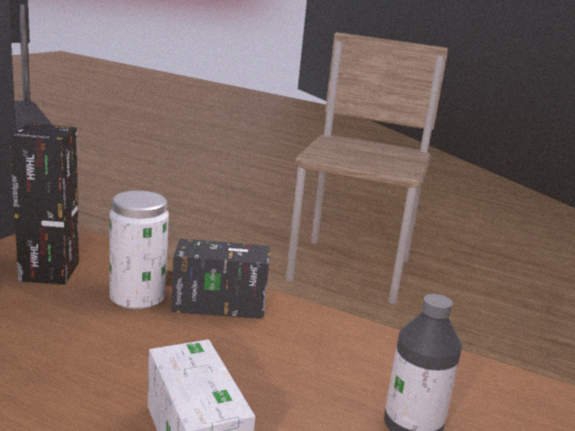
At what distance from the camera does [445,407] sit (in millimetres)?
696

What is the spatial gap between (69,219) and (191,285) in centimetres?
20.8

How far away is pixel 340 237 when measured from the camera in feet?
9.18

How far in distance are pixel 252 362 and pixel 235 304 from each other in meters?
0.11

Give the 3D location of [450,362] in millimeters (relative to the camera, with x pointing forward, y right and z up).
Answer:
(670, 169, -152)

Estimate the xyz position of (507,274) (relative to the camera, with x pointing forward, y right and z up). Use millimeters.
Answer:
(2607, 889, -238)

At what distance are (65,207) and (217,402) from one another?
1.403 ft

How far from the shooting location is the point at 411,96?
2.42 meters

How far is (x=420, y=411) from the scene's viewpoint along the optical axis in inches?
27.07

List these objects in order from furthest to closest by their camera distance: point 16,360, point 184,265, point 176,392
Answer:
point 184,265 > point 16,360 > point 176,392

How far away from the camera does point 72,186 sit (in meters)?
0.95

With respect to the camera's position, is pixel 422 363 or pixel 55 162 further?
pixel 55 162

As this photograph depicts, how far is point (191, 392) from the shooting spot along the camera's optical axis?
2.067 feet

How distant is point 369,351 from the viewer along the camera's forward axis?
86.2 centimetres

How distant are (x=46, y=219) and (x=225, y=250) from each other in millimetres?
251

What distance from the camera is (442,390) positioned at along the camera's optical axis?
681 mm

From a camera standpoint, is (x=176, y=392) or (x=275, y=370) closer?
(x=176, y=392)
